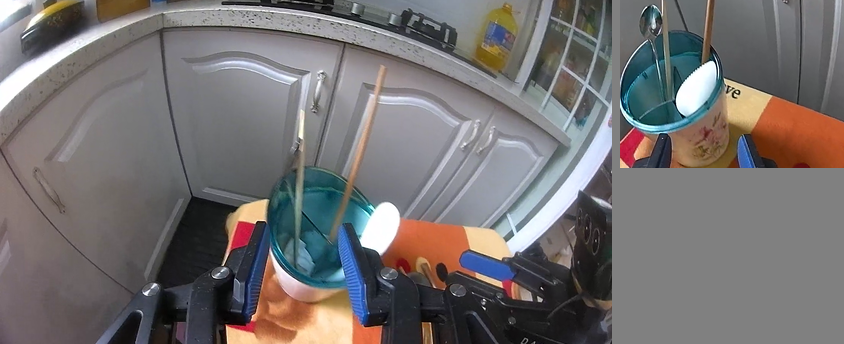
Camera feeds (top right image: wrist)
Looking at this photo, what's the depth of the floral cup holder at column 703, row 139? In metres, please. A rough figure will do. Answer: about 0.23 metres
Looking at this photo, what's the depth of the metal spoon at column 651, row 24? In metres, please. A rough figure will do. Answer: about 0.25 metres
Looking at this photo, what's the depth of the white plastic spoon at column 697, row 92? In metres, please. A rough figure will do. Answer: about 0.20 metres
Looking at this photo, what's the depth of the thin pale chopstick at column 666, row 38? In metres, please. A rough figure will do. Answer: about 0.26 metres
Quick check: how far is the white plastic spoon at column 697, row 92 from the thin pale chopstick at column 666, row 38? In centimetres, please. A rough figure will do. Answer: about 10 centimetres
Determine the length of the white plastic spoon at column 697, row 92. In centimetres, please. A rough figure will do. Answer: about 5 centimetres
